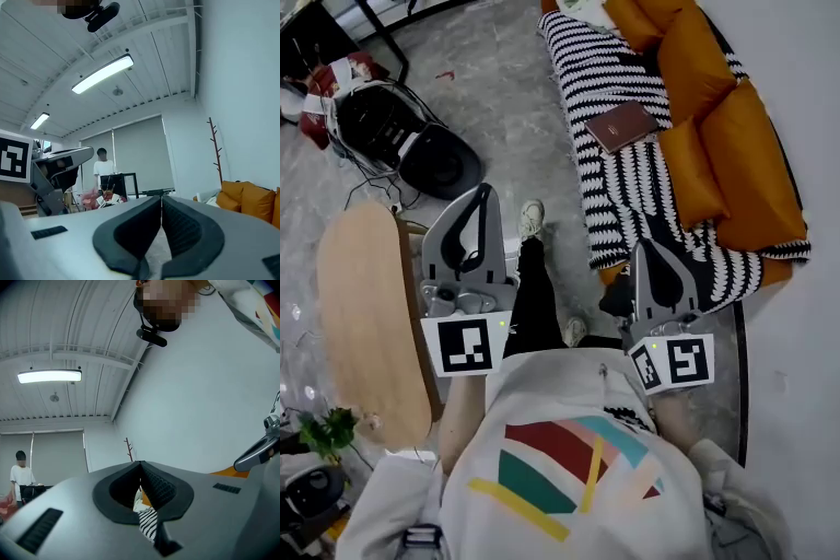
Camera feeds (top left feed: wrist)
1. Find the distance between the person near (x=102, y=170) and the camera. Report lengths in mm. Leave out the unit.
2367
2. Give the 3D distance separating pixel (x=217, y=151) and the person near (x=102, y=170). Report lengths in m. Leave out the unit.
2.369
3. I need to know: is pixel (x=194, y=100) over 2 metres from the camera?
Yes.
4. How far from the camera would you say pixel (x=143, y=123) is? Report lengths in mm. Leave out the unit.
3453
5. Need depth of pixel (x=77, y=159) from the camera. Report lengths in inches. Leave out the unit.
8.4
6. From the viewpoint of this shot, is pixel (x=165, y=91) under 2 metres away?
No.
